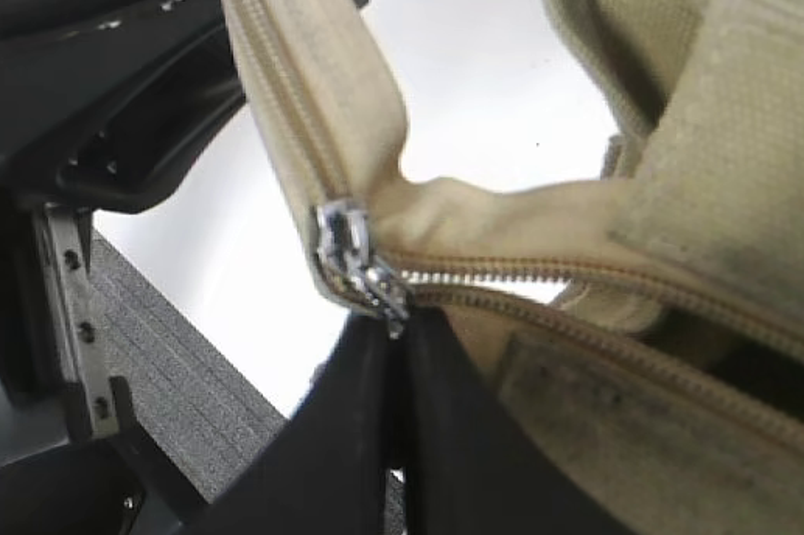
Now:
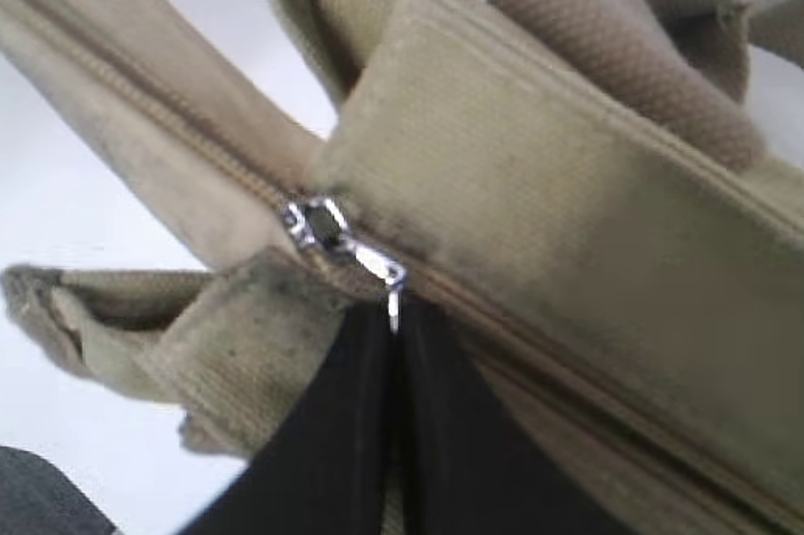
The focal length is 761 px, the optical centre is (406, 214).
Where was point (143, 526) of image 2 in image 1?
hidden
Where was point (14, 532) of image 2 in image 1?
hidden
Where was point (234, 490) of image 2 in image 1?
on the gripper
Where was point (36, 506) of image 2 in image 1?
hidden
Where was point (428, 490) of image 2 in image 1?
on the gripper
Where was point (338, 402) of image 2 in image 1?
on the gripper
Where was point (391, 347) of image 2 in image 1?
on the gripper
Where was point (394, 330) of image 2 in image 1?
on the gripper
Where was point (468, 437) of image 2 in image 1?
on the gripper
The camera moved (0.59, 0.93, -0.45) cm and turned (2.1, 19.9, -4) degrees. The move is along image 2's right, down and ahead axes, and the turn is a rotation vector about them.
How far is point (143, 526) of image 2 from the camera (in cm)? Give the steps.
In image 1: hidden, so can't triangulate
Estimated depth ≈ 36.3 cm
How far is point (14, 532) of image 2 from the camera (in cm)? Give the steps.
In image 1: hidden, so can't triangulate
Estimated depth ≈ 122.4 cm
